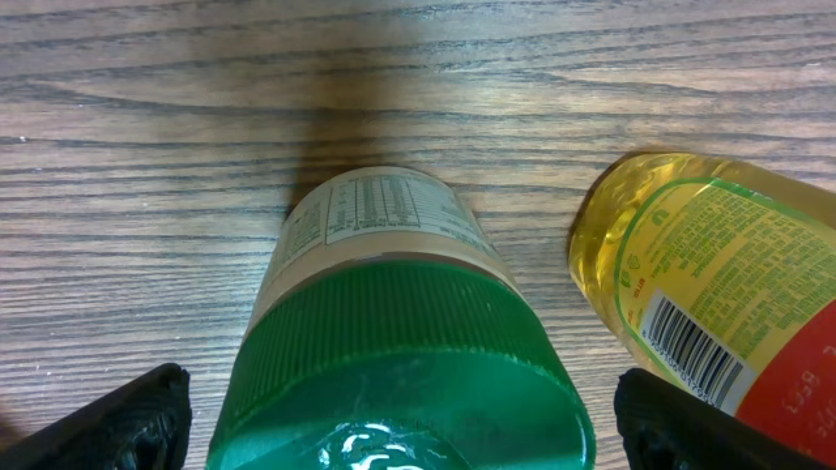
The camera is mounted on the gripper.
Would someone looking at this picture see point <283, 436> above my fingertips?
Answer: No.
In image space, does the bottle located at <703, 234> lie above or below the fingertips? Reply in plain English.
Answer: The bottle located at <703, 234> appears above the fingertips in the shot.
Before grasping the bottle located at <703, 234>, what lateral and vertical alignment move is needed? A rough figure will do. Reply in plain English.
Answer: Roughly 7 centimeters right and 3 centimeters up.
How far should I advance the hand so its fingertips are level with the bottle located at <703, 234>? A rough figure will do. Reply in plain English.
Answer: Approximately 2 centimeters.
